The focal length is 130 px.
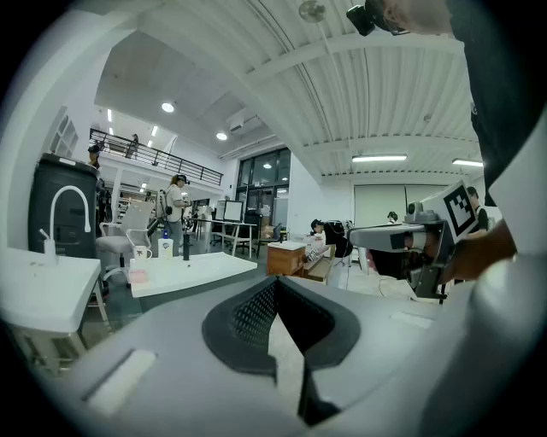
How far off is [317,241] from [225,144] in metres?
6.774

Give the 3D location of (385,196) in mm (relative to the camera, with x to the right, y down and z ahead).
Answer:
(3493, -648, 3342)

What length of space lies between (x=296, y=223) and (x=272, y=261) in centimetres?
316.4

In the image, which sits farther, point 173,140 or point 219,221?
point 173,140

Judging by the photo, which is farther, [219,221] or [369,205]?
[369,205]

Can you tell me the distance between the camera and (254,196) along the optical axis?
6.261 meters

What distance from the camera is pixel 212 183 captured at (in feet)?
21.402

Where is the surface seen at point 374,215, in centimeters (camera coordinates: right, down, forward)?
(313.0, -5.0, 350.0)

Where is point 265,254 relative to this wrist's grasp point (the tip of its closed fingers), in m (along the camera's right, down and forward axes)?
(-0.262, 0.878, 2.989)

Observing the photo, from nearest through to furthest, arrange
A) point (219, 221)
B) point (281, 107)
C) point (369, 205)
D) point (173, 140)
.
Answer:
1. point (281, 107)
2. point (219, 221)
3. point (369, 205)
4. point (173, 140)

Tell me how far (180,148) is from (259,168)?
4001 millimetres

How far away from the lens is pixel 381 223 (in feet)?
11.069

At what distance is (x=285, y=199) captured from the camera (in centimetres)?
552.0

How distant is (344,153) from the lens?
8.929 feet

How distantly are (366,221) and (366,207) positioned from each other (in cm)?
44.0

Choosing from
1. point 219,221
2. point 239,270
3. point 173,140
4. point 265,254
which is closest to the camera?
point 239,270

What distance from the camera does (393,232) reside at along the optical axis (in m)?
0.125

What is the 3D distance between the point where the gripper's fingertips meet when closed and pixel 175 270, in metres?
0.762

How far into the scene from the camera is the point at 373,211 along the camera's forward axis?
353.7cm

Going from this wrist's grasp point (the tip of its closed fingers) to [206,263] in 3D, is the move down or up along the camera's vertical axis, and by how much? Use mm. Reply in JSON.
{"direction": "down", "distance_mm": 252}

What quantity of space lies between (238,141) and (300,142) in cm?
499.6

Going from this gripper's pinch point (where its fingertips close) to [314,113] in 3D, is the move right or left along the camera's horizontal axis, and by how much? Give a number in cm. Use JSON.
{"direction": "right", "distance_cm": 62.9}

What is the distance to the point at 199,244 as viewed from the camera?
11.286ft

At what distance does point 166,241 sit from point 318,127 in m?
2.730

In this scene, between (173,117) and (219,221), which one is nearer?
(219,221)

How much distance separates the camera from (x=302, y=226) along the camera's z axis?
184.58 inches

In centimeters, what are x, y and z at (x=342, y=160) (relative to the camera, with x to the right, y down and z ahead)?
(177.2, -152.5, 305.3)
